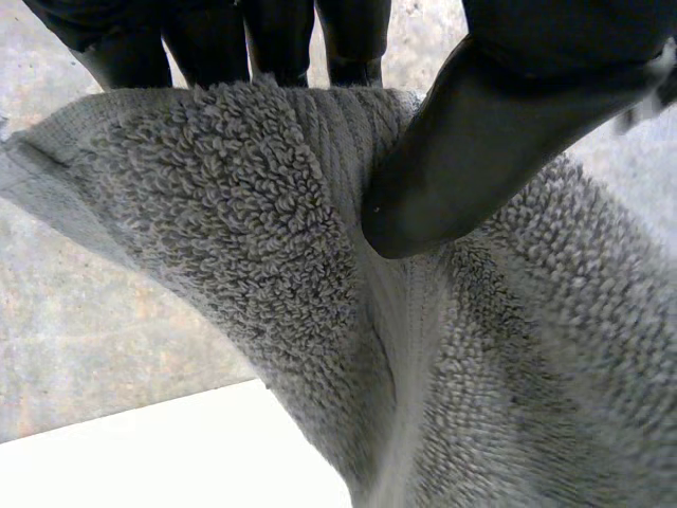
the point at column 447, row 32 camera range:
72cm
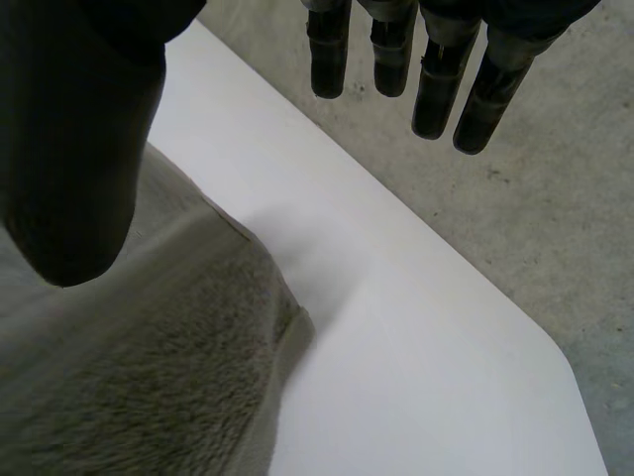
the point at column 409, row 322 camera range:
33cm
